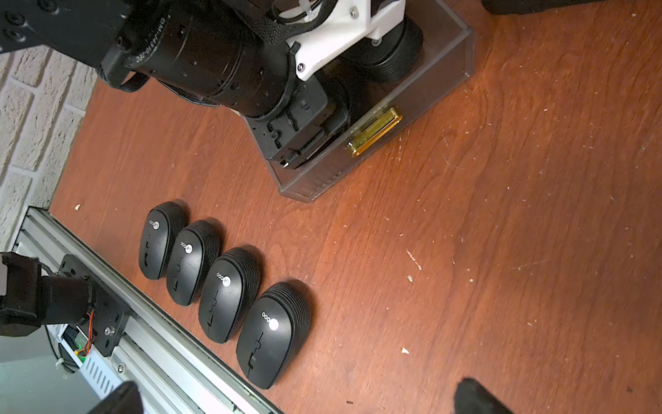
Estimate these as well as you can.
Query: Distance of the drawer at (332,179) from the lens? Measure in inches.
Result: The drawer at (332,179) lies at roughly 12.5in from the camera.
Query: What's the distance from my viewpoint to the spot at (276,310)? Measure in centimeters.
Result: Seen from the camera, the spot at (276,310) lies at a depth of 29.1cm.
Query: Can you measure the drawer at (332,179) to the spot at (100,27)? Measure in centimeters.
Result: A string stretched from the drawer at (332,179) to the spot at (100,27) would measure 21.6cm.
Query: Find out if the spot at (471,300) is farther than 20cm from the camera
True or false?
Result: True.
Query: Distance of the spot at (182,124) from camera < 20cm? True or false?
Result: False.
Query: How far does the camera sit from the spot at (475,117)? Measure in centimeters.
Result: The spot at (475,117) lies at roughly 29.0cm from the camera.
